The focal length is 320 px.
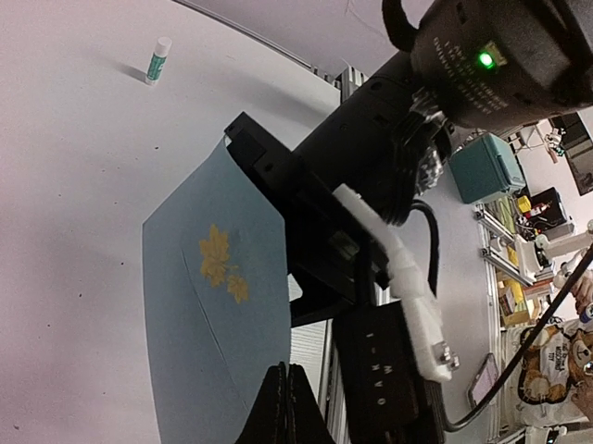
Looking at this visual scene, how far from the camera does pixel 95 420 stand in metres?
0.23

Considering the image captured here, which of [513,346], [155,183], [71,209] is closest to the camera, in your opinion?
[71,209]

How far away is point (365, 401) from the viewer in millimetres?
77

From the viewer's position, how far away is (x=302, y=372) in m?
0.09

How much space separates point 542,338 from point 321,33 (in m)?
1.08

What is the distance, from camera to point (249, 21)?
582 mm

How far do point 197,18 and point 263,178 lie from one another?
1.859ft

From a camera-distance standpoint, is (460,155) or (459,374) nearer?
(459,374)

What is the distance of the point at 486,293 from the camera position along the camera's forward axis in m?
0.71

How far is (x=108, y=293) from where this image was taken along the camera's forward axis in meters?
0.29

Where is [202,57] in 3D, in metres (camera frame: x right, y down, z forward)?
(-0.146, -0.272, 0.480)

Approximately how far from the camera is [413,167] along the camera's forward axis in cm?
12.6

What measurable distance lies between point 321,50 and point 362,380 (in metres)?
0.70

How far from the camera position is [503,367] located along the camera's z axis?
0.69 meters

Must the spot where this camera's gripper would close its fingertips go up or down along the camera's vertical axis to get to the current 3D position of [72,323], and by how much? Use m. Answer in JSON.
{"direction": "down", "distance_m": 0.057}

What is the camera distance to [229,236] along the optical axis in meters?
0.12

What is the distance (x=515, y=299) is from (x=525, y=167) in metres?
3.27

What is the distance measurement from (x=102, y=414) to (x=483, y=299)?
32.59 inches

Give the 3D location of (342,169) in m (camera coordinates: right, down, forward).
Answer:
(0.022, -0.019, 0.126)

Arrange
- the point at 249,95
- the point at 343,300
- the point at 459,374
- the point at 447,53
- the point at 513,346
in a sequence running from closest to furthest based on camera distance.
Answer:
1. the point at 447,53
2. the point at 343,300
3. the point at 249,95
4. the point at 459,374
5. the point at 513,346

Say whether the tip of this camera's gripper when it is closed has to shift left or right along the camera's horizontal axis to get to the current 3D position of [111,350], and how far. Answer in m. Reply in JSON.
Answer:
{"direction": "left", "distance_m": 0.183}

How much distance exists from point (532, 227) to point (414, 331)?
507.1 centimetres

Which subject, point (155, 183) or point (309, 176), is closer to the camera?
point (309, 176)

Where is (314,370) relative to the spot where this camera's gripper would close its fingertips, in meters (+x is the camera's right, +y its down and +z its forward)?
(0.036, 0.155, 0.299)

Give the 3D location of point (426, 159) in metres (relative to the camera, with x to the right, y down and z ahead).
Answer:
(0.062, -0.026, 0.130)

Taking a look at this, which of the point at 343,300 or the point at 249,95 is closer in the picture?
the point at 343,300

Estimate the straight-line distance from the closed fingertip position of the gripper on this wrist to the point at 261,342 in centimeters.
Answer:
1.7
